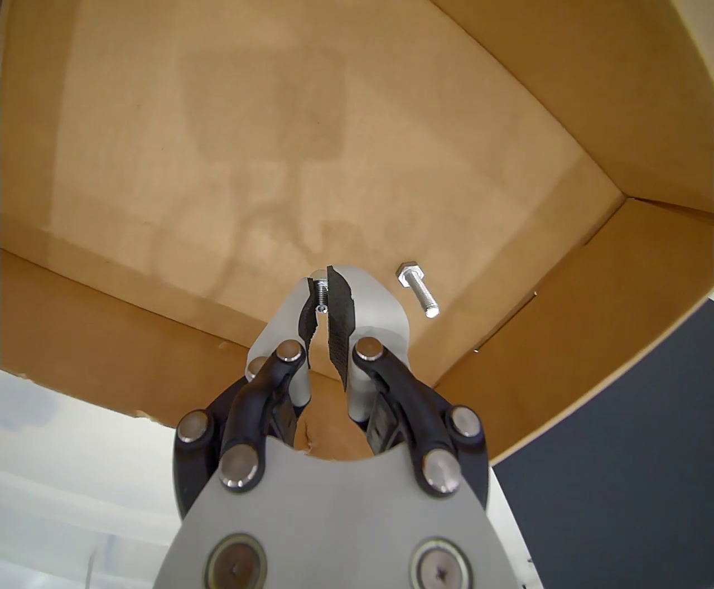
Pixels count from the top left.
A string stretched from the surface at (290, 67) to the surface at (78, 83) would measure 9 centimeters.
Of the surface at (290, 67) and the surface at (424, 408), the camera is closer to the surface at (424, 408).
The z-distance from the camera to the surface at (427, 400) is 7 centimeters.
